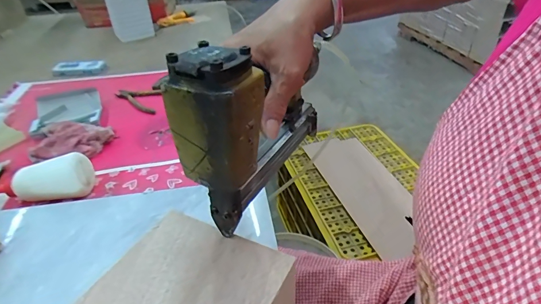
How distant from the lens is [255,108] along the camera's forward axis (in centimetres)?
26.5

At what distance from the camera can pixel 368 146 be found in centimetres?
127.8

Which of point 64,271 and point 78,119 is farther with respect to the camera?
point 78,119

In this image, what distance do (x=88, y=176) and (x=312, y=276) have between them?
352mm

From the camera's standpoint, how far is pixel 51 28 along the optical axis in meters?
1.309

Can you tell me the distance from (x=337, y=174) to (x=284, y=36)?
0.885 metres

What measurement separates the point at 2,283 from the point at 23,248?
0.053 m

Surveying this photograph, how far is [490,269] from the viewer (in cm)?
15.3

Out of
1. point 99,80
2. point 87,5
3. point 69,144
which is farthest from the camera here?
point 87,5

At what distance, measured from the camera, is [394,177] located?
113.4cm

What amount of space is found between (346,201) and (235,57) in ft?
2.842

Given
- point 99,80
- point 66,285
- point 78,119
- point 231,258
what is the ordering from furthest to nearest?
point 99,80
point 78,119
point 66,285
point 231,258

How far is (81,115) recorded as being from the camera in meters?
0.741

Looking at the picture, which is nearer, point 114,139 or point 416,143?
point 114,139

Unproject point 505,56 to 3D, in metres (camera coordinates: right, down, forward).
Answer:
(0.129, -0.053, 0.195)

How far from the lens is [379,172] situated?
1157 mm

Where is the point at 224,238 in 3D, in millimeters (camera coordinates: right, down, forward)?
(-43, 82, 332)

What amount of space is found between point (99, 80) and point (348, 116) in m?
1.759

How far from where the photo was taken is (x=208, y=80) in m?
0.226

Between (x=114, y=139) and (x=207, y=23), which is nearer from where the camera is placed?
(x=114, y=139)

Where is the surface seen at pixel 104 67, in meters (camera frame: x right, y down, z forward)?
(-0.464, -0.236, 0.991)

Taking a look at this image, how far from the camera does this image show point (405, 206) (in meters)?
0.996

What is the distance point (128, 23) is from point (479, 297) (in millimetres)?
1269
